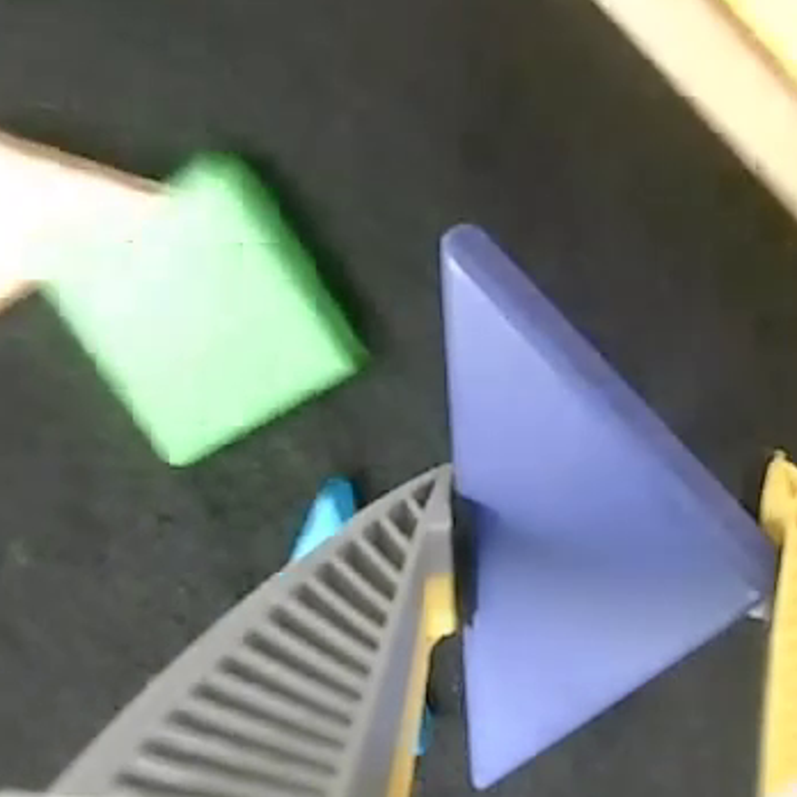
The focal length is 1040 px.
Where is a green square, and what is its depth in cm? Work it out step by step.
Location: (202, 317)
Endpoints: (108, 380), (300, 247)
Span in the image = sqrt((300 - 108)^2 + (380 - 247)^2) = 234 px
Actual span: about 3.7 cm
Distance = focal length * actual span / span in the image = 1040 * 3.7 / 234 = 16.4 cm
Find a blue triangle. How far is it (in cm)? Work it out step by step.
Location: (621, 557)
Endpoints: (469, 507), (725, 492)
Span in the image = sqrt((725 - 469)^2 + (507 - 492)^2) = 256 px
Actual span: about 2.9 cm
Distance = focal length * actual span / span in the image = 1040 * 2.9 / 256 = 11.8 cm
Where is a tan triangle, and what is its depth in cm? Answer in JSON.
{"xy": [1, 193], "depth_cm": 16.0}
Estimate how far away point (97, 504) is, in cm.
17.6
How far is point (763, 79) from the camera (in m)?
0.143
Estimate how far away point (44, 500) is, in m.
0.177
